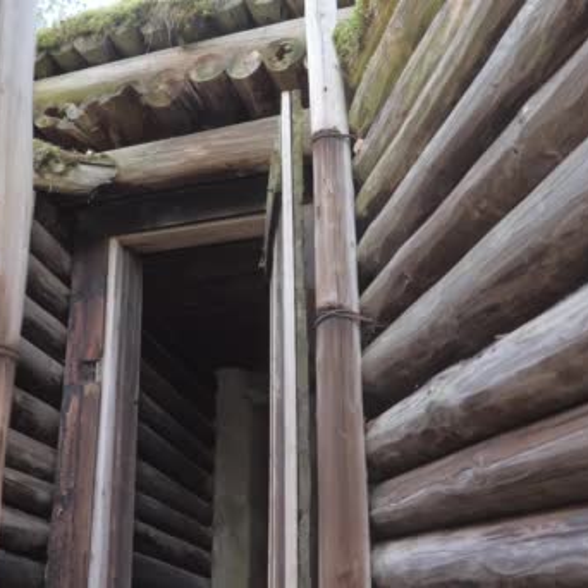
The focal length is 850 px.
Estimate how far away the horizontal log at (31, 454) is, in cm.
420.7
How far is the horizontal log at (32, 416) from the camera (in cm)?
429.3
